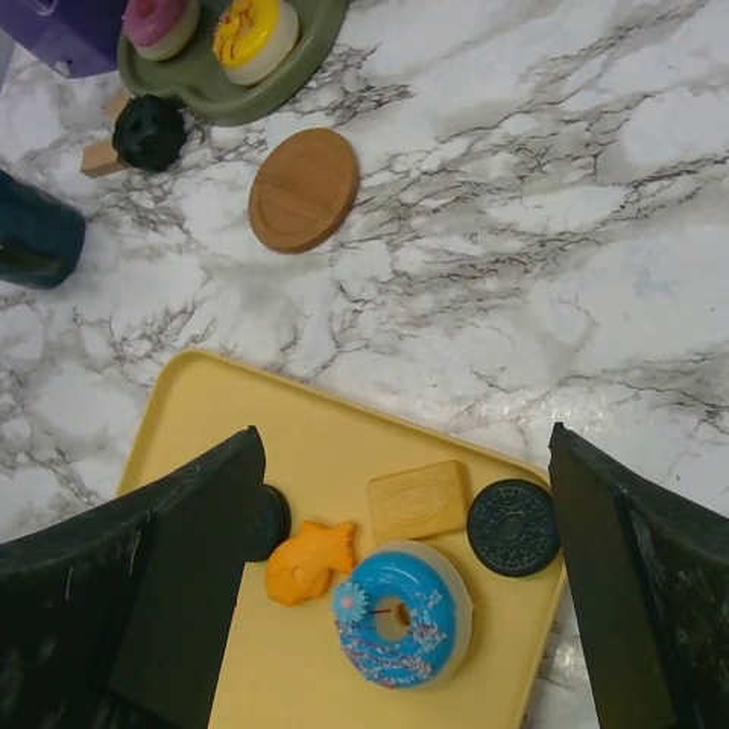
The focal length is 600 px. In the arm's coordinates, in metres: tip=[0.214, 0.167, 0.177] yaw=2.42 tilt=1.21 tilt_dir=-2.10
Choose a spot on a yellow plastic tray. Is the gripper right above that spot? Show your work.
Yellow plastic tray: pixel (289, 676)
Spot straight below the gripper: (570, 493)
Error right in the image ≈ -0.165 m
Error up in the image ≈ -0.094 m
Image right, in the arm's axes = (cos(yaw), sin(yaw)) = (cos(2.42), sin(2.42)) = (-0.751, 0.661)
Image up, in the arm's axes = (-sin(yaw), cos(yaw)) = (-0.661, -0.751)
Move = error right · image right + error up · image up = -0.165 · (-0.751, 0.661) + (-0.094) · (-0.661, -0.751) = (0.186, -0.038) m
Goal = tip + move = (0.214, 0.167) + (0.186, -0.038) = (0.400, 0.129) m
Length of the move = √(0.186² + (-0.038)²) = 0.190 m
Lined up (within 0.02 m)? 0.190 ≥ 0.02, so no
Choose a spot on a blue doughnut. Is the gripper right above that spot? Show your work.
Blue doughnut: pixel (397, 653)
Spot straight below the gripper: (570, 493)
Error right in the image ≈ -0.078 m
Error up in the image ≈ -0.072 m
Image right, in the arm's axes = (cos(yaw), sin(yaw)) = (cos(2.42), sin(2.42)) = (-0.751, 0.661)
Image up, in the arm's axes = (-sin(yaw), cos(yaw)) = (-0.661, -0.751)
Move = error right · image right + error up · image up = -0.078 · (-0.751, 0.661) + (-0.072) · (-0.661, -0.751) = (0.106, 0.003) m
Goal = tip + move = (0.214, 0.167) + (0.106, 0.003) = (0.320, 0.170) m
Length of the move = √(0.106² + 0.003²) = 0.106 m
Lined up (within 0.02 m)? 0.106 ≥ 0.02, so no
